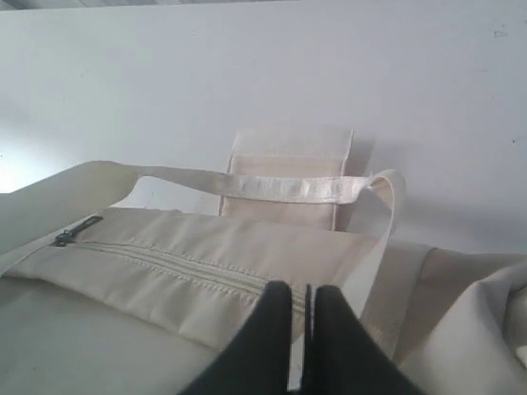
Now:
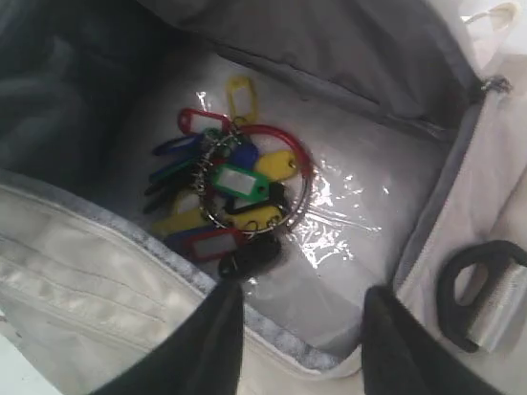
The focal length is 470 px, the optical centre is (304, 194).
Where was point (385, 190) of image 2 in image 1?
out of view
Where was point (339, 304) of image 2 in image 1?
out of view
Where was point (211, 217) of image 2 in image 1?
out of view
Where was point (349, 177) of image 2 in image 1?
out of view
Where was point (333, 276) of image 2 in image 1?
out of view
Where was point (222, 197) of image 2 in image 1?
out of view
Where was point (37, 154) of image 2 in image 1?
out of view
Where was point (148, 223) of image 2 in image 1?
out of view
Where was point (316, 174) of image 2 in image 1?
out of view
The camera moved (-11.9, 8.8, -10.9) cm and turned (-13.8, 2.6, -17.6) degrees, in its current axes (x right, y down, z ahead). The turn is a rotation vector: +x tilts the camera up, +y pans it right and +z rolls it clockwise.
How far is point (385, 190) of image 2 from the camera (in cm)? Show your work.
Match in image 1: out of view, so can't triangulate
Estimated depth ≈ 33.0 cm
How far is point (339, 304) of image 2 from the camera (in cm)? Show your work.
Match in image 1: out of view, so can't triangulate
Estimated depth ≈ 31.5 cm
